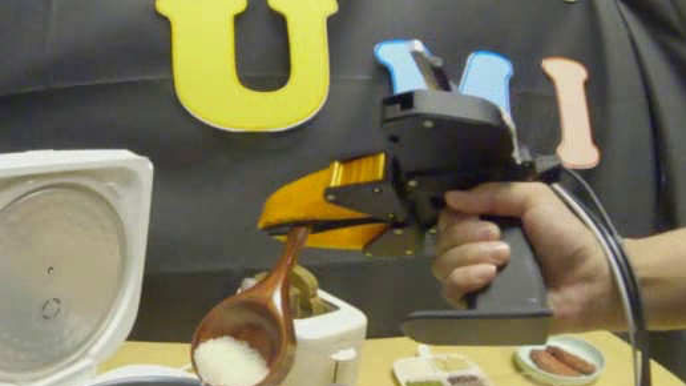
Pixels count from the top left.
> Find the depth of the divided bean tray at (x=439, y=377). Roughly is fine.
73 centimeters
> Please tell me the depth of the point at (x=242, y=123) as seen from the camera. Roughly is fine.
79 centimeters
> Tell me if the point at (x=4, y=385) is nearer to the camera than 50 centimeters. (yes/no)
yes
> Would you say the white toaster at (x=334, y=344) lies more than 20 centimeters from where the camera is? (yes/no)
yes
> Can you estimate how far the point at (x=242, y=123) is from the white toaster at (x=334, y=344)? Roughly is fine.
48 centimeters
> what is the distance from camera to the point at (x=170, y=75) minus the distance to the point at (x=53, y=209)
Roughly is fine.
45 centimeters
> Looking at this photo, what's the depth of the point at (x=352, y=269)? Roughly is fine.
88 centimeters
> Distance of the divided bean tray at (x=439, y=377) relative to the point at (x=4, y=385)? Roughly is fine.
71 centimeters
